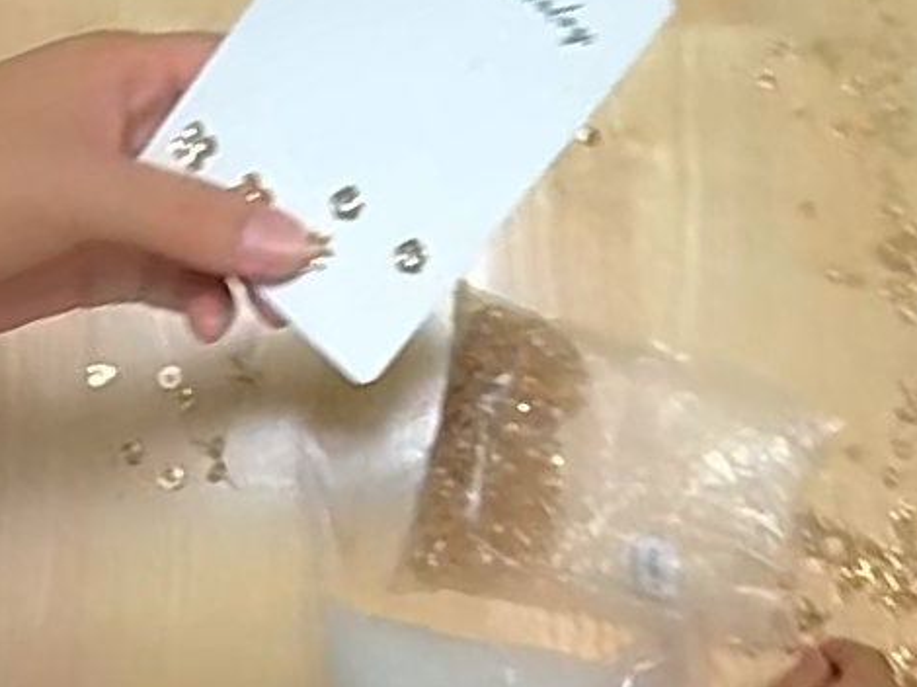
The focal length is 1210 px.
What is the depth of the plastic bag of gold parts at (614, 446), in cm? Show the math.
Opposite edges: (433, 434), (801, 522)
Actual size ≈ 16.4 cm
Size in pixels = sqrt((801 - 433)^2 + (522 - 434)^2) = 378 px
Depth = focal length * actual size / size in pixels = 1210 * 16.4 / 378 = 52.5 cm
